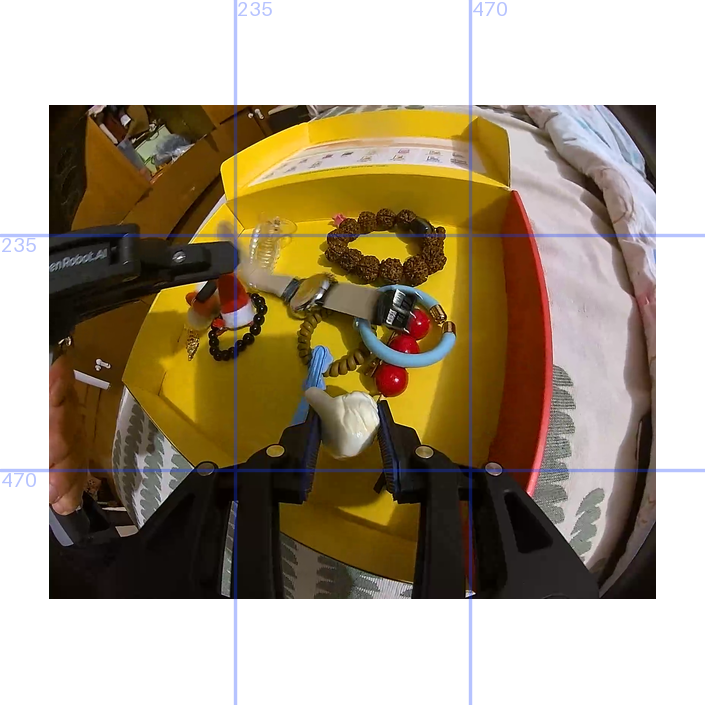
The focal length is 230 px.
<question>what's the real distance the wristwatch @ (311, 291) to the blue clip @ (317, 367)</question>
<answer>Around 2.1 inches.</answer>
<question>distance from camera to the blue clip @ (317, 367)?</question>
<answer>Around 5.6 inches.</answer>
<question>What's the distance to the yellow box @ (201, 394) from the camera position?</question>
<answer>Around 7.1 inches.</answer>
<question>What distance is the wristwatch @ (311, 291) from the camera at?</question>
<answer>Around 6.3 inches.</answer>
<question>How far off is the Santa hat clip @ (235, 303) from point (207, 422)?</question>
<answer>Around 4.0 inches.</answer>
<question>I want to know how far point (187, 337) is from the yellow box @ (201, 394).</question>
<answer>Around 3.0 inches.</answer>
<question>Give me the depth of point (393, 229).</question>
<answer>Around 7.6 inches.</answer>
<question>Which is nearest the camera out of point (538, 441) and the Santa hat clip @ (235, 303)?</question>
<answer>Point (538, 441).</answer>
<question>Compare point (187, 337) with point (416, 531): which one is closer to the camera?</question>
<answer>Point (416, 531).</answer>
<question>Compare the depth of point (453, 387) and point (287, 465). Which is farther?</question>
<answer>Point (453, 387).</answer>
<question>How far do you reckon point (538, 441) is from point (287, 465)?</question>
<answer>Around 3.7 inches.</answer>
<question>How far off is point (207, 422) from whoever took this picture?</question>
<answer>Around 6.6 inches.</answer>
